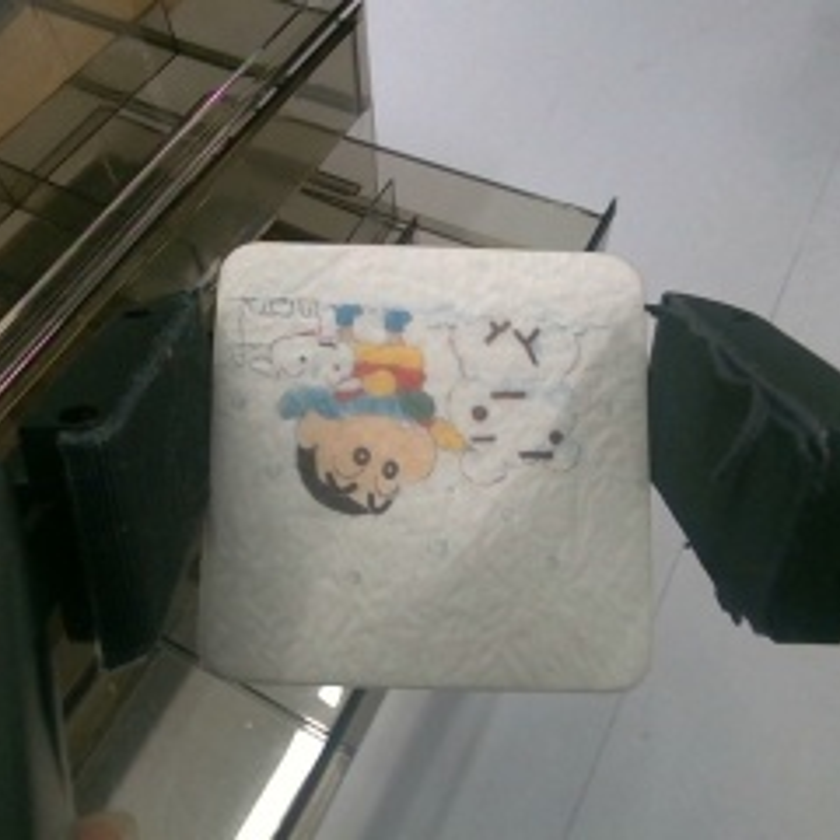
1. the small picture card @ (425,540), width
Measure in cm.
5.1 cm.
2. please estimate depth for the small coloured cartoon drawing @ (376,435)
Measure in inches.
3.5 in.
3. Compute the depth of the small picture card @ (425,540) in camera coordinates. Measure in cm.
8.6 cm.
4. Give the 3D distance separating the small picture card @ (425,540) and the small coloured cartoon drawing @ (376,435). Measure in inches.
0.5 in.
